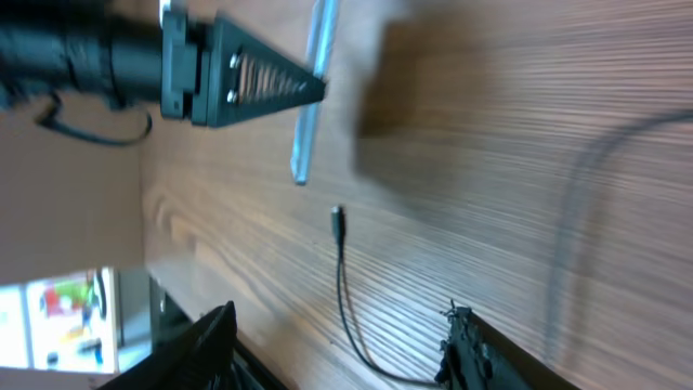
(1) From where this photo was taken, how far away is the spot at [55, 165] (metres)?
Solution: 0.752 metres or so.
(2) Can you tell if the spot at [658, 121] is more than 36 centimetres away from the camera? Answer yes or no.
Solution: No.
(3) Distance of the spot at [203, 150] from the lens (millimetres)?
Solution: The depth is 573 millimetres.
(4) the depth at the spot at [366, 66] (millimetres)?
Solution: I'd estimate 314 millimetres.
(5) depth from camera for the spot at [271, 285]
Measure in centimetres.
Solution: It's roughly 46.1 centimetres from the lens.
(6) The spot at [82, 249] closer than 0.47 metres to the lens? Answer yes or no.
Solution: No.
